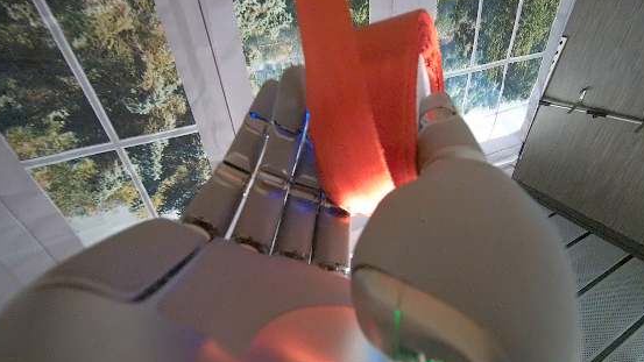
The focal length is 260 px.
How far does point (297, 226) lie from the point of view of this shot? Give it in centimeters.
It's about 10.5 cm away.
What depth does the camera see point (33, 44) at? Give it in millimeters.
Close to 338 mm.
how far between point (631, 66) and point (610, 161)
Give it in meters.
Just about 0.444 m.
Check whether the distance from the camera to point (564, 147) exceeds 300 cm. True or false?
False
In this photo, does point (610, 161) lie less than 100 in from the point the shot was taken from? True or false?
True
